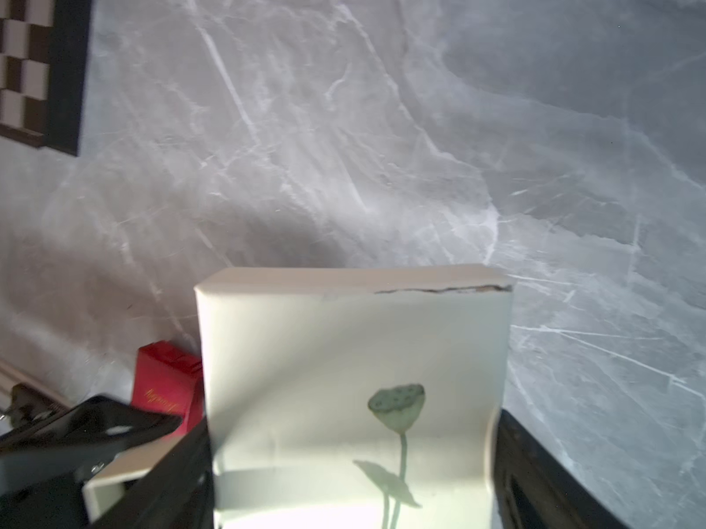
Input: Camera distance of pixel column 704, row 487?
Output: 0.220 m.
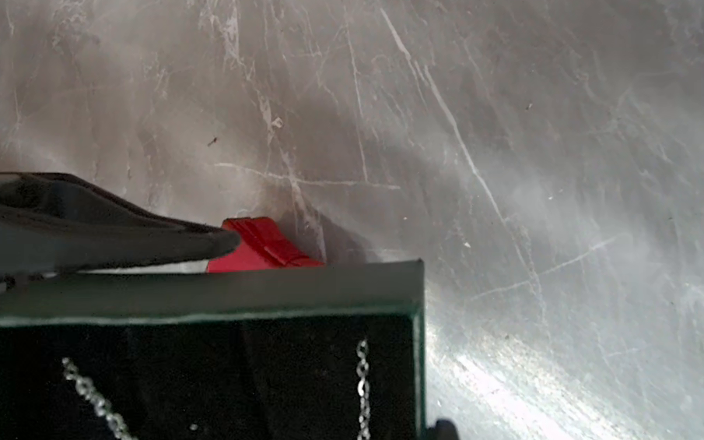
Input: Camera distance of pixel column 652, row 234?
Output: 0.208 m.
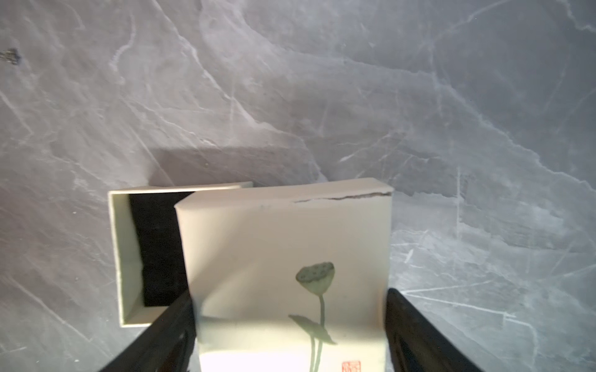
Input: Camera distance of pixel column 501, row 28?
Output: 0.144 m.
